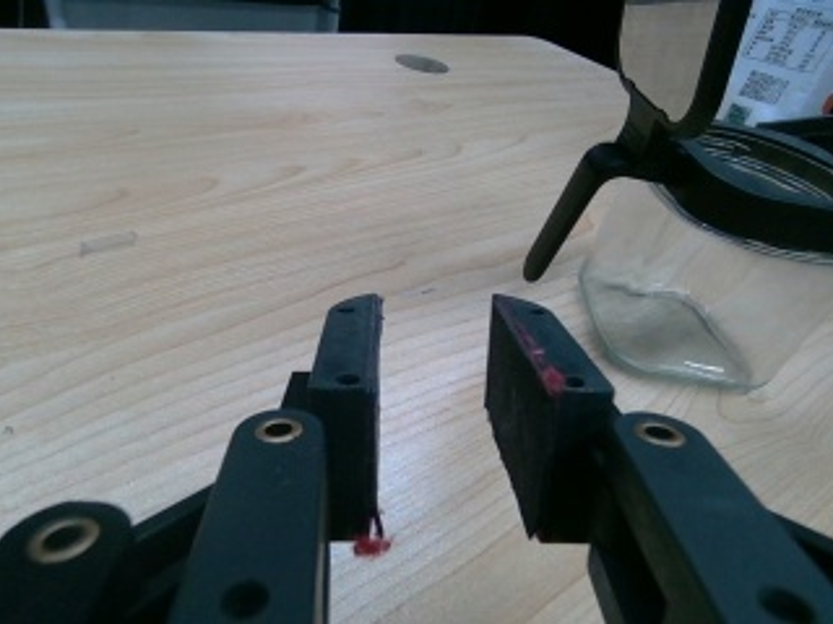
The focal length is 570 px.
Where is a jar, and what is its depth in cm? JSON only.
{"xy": [735, 248], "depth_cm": 18.2}
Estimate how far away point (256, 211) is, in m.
0.263
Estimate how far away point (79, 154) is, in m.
0.273
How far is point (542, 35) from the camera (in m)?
1.337
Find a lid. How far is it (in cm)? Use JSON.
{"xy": [764, 188], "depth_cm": 17.2}
